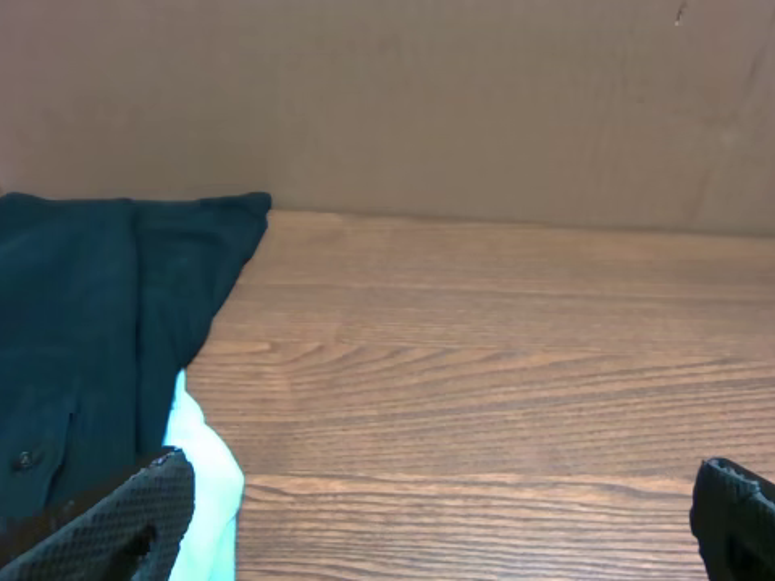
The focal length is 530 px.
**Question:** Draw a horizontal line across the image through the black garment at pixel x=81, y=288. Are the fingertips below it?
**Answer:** yes

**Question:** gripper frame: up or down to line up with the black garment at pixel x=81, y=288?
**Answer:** down

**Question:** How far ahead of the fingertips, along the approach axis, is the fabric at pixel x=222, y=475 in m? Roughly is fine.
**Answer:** about 0.14 m

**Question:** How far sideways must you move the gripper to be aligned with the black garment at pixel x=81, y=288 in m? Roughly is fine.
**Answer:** left by 0.28 m

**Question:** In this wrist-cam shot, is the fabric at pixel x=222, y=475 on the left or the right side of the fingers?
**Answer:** left

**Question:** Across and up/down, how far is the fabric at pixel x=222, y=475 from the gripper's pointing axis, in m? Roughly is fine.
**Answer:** left by 0.12 m, down by 0.14 m

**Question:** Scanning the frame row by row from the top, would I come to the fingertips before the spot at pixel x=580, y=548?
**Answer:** yes

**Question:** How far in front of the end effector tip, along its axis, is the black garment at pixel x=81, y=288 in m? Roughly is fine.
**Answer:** about 0.28 m

